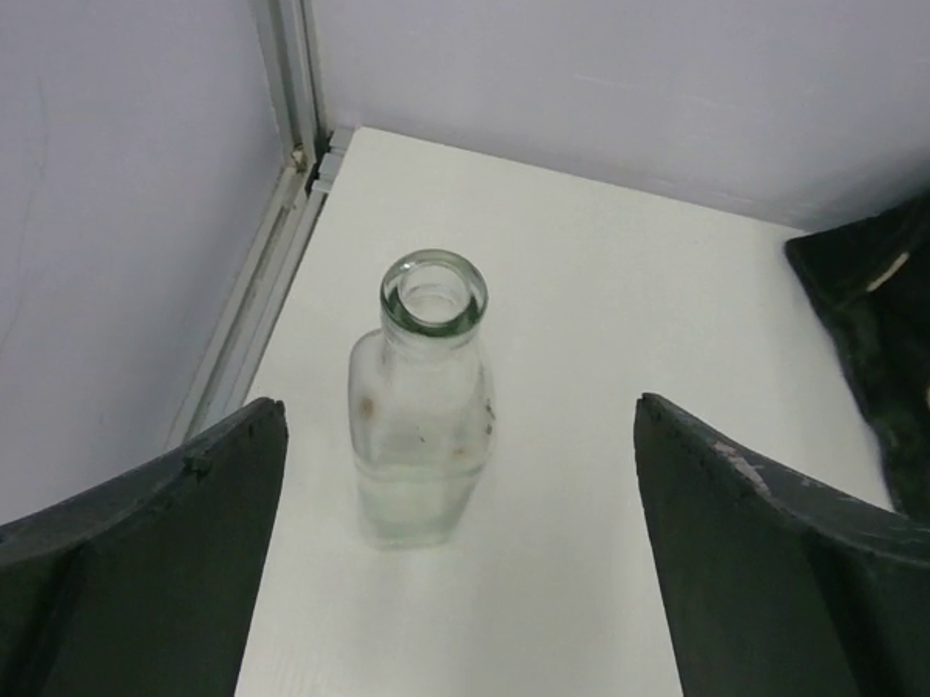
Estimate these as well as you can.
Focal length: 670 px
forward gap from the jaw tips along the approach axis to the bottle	0.040 m
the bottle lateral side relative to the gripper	Left
